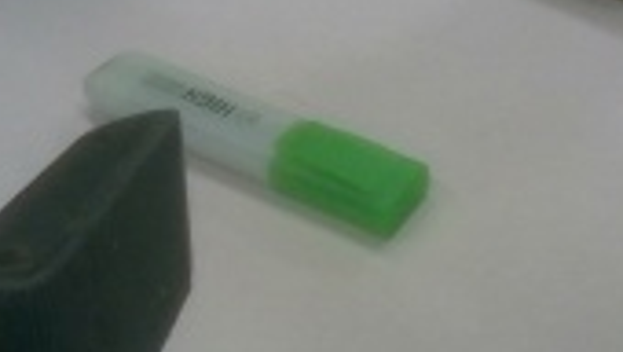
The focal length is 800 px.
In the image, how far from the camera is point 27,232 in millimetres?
74

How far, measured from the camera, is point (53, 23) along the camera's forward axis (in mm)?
318

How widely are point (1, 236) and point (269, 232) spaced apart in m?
0.15

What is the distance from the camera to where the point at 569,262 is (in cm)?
20.7

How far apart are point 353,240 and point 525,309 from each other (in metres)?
0.05

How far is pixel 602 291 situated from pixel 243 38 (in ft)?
0.53

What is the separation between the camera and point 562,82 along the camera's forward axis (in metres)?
0.26

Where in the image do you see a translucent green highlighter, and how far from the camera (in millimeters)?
(251, 144), 235 millimeters

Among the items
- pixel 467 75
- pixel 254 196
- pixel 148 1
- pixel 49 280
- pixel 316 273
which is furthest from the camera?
pixel 148 1

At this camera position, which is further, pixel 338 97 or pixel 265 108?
pixel 338 97

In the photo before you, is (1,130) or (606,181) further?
(1,130)

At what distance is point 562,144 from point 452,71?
50 millimetres

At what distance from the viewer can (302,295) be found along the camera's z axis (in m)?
0.21

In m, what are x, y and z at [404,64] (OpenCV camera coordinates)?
(0.033, -0.039, 0.275)

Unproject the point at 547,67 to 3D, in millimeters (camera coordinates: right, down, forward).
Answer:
(81, -37, 265)

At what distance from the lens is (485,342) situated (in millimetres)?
193

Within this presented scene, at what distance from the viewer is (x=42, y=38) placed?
12.28 inches

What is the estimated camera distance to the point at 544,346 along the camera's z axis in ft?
0.62
